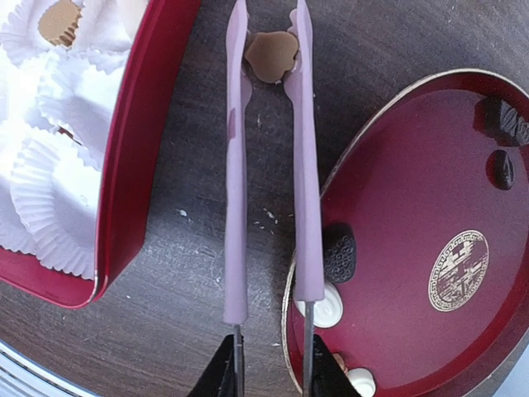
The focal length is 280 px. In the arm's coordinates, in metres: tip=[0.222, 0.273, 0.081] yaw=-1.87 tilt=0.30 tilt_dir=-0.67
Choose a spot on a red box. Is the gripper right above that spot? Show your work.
Red box: pixel (144, 99)
Spot straight below the gripper: (258, 272)
Error right in the image ≈ -0.049 m
Error up in the image ≈ 0.093 m
Image right, in the arm's axes = (cos(yaw), sin(yaw)) = (cos(-1.87), sin(-1.87)) = (-0.295, -0.956)
Image up, in the arm's axes = (-sin(yaw), cos(yaw)) = (0.956, -0.295)
Move = error right · image right + error up · image up = -0.049 · (-0.295, -0.956) + 0.093 · (0.956, -0.295) = (0.103, 0.019) m
Goal = tip + move = (0.222, 0.273) + (0.103, 0.019) = (0.325, 0.292) m
Length of the move = √(0.103² + 0.019²) = 0.105 m
Lined up (within 0.02 m)? 0.105 ≥ 0.02, so no
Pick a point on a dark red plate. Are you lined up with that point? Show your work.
Dark red plate: pixel (436, 298)
Spot straight below the gripper: (258, 272)
Error right in the image ≈ 0.136 m
Error up in the image ≈ -0.039 m
Image right, in the arm's axes = (cos(yaw), sin(yaw)) = (cos(-1.87), sin(-1.87)) = (-0.295, -0.956)
Image up, in the arm's axes = (-sin(yaw), cos(yaw)) = (0.956, -0.295)
Move = error right · image right + error up · image up = 0.136 · (-0.295, -0.956) + (-0.039) · (0.956, -0.295) = (-0.077, -0.119) m
Goal = tip + move = (0.222, 0.273) + (-0.077, -0.119) = (0.145, 0.154) m
Length of the move = √((-0.077)² + (-0.119)²) = 0.142 m
Lined up (within 0.02 m)? 0.142 ≥ 0.02, so no
